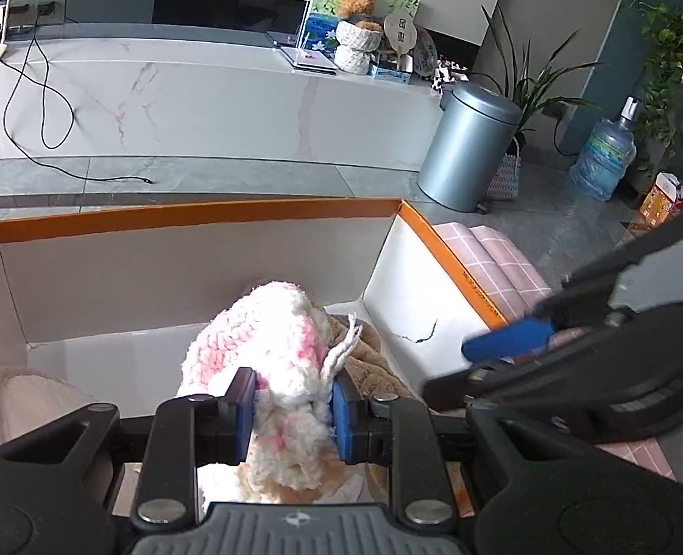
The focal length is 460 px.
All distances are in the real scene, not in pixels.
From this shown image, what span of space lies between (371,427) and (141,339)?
264mm

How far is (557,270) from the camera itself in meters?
1.46

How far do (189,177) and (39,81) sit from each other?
527 mm

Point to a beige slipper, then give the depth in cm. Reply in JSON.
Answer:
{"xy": [21, 400], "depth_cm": 17.1}

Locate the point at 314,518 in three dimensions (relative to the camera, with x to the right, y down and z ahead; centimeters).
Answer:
(-0.3, 3.6, 6.1)

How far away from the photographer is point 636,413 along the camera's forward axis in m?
0.10

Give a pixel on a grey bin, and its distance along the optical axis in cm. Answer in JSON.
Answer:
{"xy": [469, 144], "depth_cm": 136.8}

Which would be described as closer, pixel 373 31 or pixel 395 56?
pixel 373 31

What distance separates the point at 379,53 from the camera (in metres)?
1.41

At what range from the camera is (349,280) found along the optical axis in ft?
1.29

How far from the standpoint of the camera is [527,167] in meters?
2.09

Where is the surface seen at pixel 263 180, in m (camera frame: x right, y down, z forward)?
(-0.229, -0.288, 1.322)

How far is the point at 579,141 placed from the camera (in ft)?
7.21

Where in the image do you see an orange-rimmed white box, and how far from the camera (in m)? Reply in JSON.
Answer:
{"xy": [198, 214], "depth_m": 0.276}

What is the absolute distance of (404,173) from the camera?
1610 mm

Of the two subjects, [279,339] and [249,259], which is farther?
[249,259]

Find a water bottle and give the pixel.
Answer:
(603, 156)

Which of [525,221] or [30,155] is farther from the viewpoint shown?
[525,221]

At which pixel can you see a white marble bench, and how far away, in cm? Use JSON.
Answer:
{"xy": [173, 102], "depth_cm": 116.3}

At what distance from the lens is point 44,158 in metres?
1.10

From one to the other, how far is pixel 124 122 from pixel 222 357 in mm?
1234

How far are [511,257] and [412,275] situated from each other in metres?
0.28
